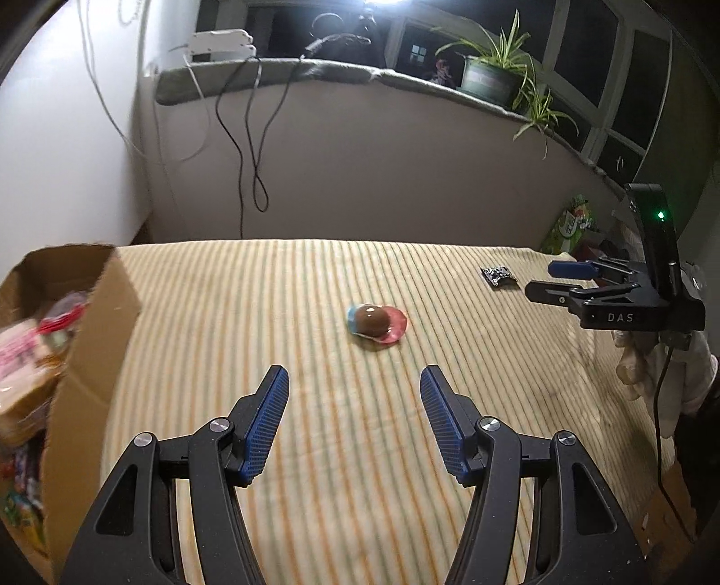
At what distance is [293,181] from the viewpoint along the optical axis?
0.528 metres

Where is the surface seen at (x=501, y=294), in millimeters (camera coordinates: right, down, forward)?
(164, -5, 280)

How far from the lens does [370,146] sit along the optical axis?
503mm

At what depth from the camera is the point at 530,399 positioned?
19.3 cm

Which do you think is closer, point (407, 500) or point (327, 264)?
point (407, 500)

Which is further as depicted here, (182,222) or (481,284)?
(182,222)

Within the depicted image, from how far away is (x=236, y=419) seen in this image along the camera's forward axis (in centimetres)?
7.9

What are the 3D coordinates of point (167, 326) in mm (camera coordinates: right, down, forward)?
(-149, 22, 183)

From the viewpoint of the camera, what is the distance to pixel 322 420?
163mm

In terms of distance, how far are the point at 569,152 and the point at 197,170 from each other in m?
0.982

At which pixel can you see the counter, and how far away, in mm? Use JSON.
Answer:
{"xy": [315, 279], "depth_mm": 246}

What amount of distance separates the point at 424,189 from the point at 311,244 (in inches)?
16.86

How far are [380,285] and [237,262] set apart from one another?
0.450 feet

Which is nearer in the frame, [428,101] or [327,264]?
[327,264]

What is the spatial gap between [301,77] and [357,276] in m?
0.405

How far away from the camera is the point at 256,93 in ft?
1.240

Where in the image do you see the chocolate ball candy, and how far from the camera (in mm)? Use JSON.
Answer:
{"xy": [376, 323], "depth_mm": 209}

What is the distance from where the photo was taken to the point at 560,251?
0.743m

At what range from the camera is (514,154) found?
55.1 centimetres
